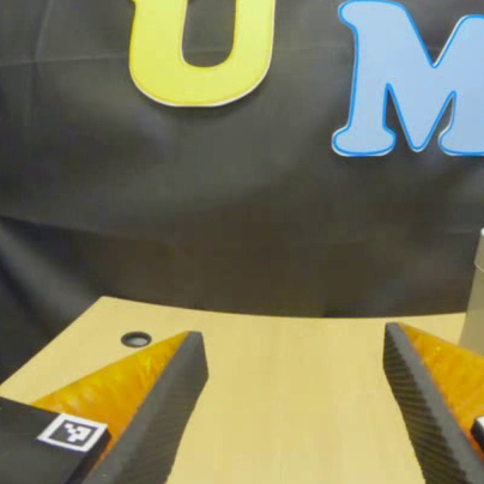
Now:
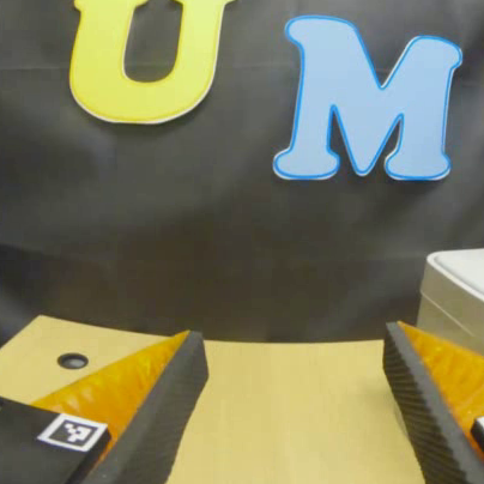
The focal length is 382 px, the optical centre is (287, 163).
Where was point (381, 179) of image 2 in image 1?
[436, 154]
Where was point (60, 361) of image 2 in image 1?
[124, 340]
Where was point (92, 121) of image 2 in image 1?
[154, 106]
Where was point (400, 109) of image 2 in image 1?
[452, 87]
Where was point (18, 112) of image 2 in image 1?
[79, 101]
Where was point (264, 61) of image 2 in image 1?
[318, 43]
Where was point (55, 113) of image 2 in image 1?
[116, 100]
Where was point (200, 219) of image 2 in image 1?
[264, 198]
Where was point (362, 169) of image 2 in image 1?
[417, 145]
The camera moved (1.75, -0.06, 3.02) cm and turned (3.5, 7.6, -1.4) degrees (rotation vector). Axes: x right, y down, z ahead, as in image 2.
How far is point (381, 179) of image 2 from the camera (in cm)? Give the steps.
Match in image 1: (436, 154)
Lens distortion: too large to triangulate
Estimated depth ≈ 79.2 cm
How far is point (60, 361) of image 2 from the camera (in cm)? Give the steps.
Match in image 1: (124, 340)
Lens distortion: too large to triangulate
Estimated depth ≈ 52.7 cm
